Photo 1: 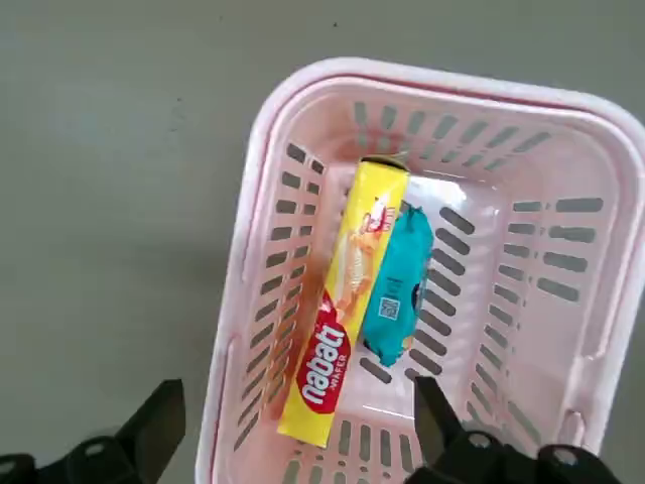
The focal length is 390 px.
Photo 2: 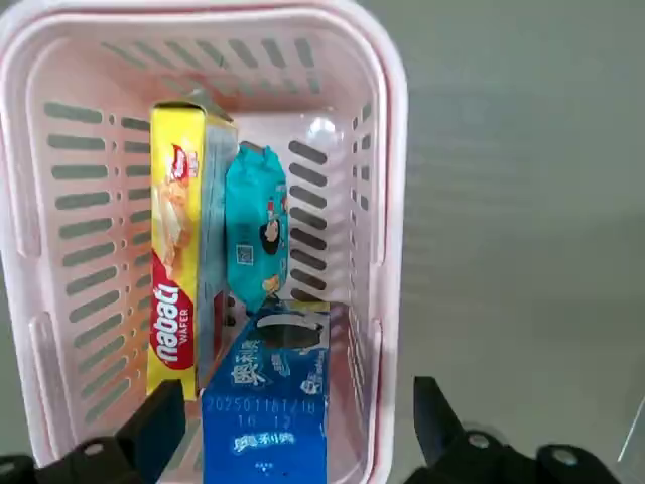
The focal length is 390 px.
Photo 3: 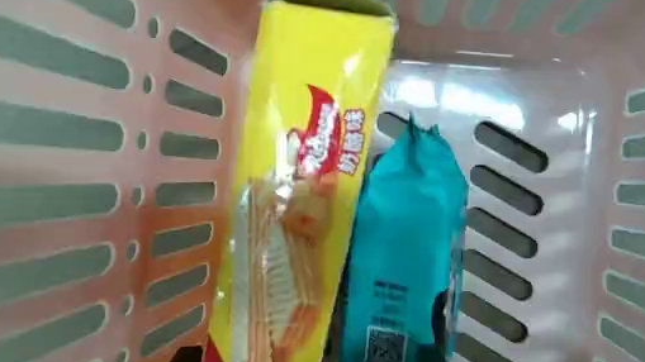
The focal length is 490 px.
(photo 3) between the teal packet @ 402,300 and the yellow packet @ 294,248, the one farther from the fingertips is the yellow packet.
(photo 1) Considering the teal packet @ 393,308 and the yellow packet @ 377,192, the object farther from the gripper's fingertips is the teal packet.
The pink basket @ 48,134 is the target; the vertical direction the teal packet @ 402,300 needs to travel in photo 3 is up.
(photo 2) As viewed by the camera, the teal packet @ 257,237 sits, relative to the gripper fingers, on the left.
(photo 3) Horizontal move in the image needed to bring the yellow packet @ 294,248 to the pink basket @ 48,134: left.
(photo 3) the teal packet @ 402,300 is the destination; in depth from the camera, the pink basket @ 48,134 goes farther
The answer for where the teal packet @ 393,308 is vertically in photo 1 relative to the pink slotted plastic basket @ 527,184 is down.
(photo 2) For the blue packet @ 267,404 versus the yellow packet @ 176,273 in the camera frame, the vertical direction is down.
